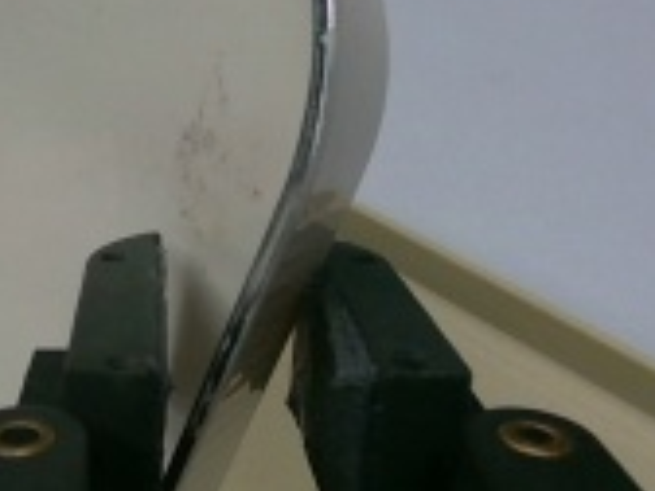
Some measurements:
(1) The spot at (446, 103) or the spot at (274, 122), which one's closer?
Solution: It's the spot at (274, 122).
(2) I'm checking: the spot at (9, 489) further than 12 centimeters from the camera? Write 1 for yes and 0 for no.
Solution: 0
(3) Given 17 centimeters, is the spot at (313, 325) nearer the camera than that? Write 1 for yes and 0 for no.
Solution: 1
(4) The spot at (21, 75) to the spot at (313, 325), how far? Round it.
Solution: roughly 9 centimeters
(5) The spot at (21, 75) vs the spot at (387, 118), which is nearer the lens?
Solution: The spot at (21, 75) is closest.
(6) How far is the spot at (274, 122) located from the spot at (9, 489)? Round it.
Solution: Around 5 centimeters.
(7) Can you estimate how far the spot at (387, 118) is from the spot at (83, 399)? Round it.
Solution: It's about 25 centimeters.
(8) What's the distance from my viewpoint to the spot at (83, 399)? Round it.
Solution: It's 7 centimeters away.
